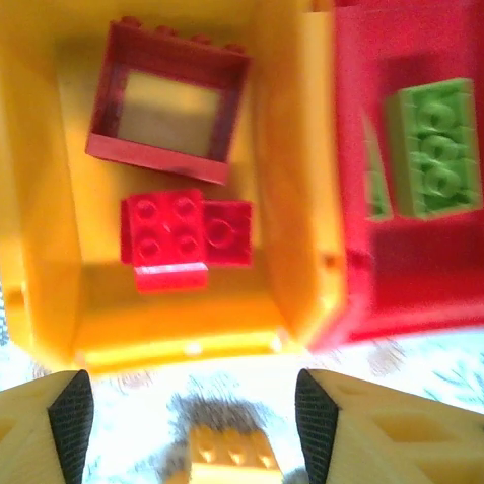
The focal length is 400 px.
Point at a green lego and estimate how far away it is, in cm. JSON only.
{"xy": [433, 148], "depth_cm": 19.7}
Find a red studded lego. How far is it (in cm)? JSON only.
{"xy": [183, 231], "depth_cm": 17.1}
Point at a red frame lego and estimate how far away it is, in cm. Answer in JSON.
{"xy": [168, 102], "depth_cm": 20.4}
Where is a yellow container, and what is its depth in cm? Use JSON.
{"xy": [10, 203], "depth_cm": 13.3}
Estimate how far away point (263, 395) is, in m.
0.23
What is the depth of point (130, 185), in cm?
20.8
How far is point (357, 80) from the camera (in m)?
0.13
